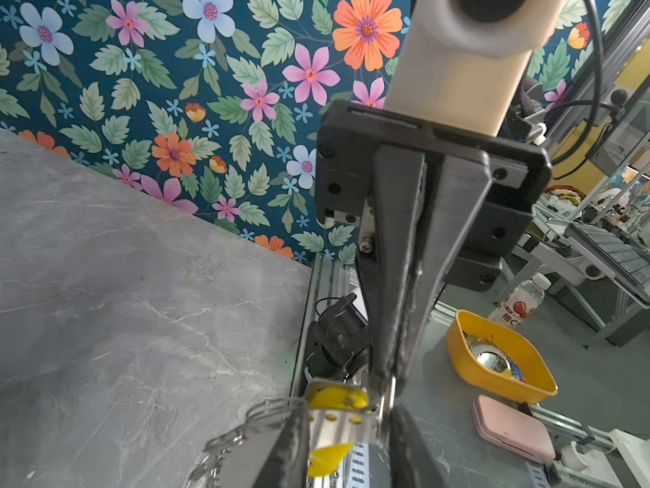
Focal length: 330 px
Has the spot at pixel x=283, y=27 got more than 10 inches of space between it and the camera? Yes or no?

yes

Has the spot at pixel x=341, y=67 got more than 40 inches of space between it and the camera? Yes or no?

no

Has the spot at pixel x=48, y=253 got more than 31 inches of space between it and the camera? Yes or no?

no

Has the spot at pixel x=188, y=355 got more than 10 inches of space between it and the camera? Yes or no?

yes

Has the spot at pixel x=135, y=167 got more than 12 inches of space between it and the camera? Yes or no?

yes

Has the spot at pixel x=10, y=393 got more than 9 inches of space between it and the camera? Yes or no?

yes

